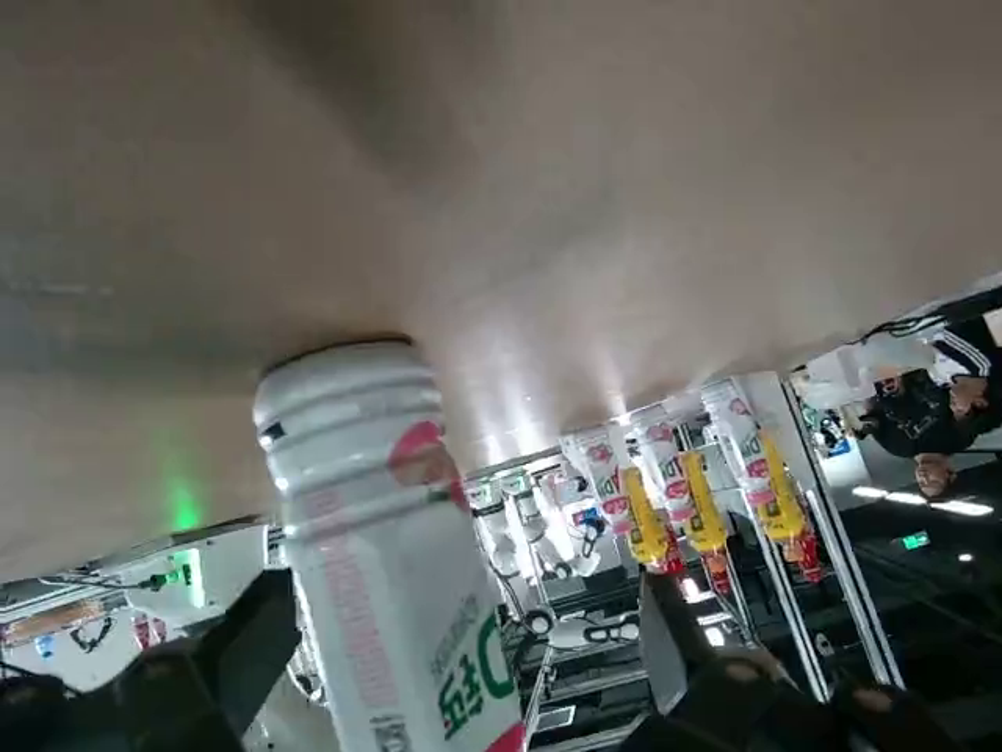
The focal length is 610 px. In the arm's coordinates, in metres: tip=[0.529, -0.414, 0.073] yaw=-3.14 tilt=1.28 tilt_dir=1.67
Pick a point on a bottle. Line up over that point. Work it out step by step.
Bottle: pixel (398, 599)
Going straight down, the gripper lands at: (387, 297)
Error right in the picture ~ -0.025 m
Error up in the picture ~ -0.029 m
Picture right, in the arm's axes = (cos(yaw), sin(yaw)) = (cos(-3.14), sin(-3.14)) = (-1.000, -0.002)
Picture up, in the arm's axes = (-sin(yaw), cos(yaw)) = (0.002, -1.000)
Move = error right * picture right + error up * picture up = -0.025 * (-1.000, -0.002) + (-0.029) * (0.002, -1.000) = (0.025, 0.029) m
Goal = tip + move = (0.529, -0.414) + (0.025, 0.029) = (0.554, -0.385) m
Distance to move = sqrt(0.025**2 + 0.029**2) = 0.038 m
Lined up already (within 0.02 m)? 0.038 >= 0.02, so no
